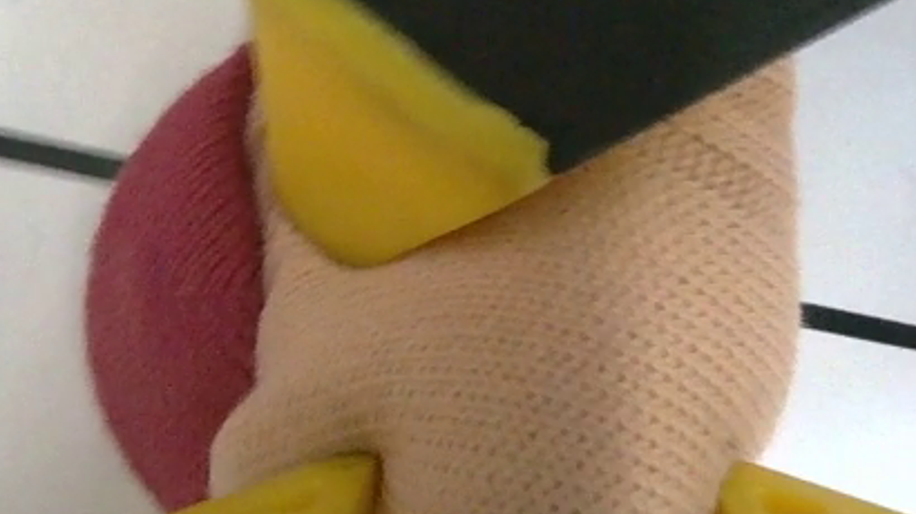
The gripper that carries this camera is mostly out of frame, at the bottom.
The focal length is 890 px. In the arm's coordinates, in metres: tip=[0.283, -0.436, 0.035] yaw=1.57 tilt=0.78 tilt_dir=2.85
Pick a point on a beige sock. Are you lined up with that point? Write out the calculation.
Beige sock: at (559, 376)
Where the gripper would land, going straight down: (531, 503)
Gap right in the picture ≈ -0.003 m
Gap up in the picture ≈ 0.012 m
Picture right, in the arm's axes = (cos(yaw), sin(yaw)) = (cos(1.57), sin(1.57)) = (0.001, 1.000)
Picture up, in the arm's axes = (-sin(yaw), cos(yaw)) = (-1.000, 0.001)
Move = gap right · picture right + gap up · picture up = -0.003 · (0.001, 1.000) + 0.012 · (-1.000, 0.001) = (-0.012, -0.003) m
Goal = tip + move = (0.283, -0.436) + (-0.012, -0.003) = (0.271, -0.439) m
Distance to move = √((-0.012)² + (-0.003)²) = 0.012 m
Lined up (within 0.02 m)? 0.012 < 0.02, so yes
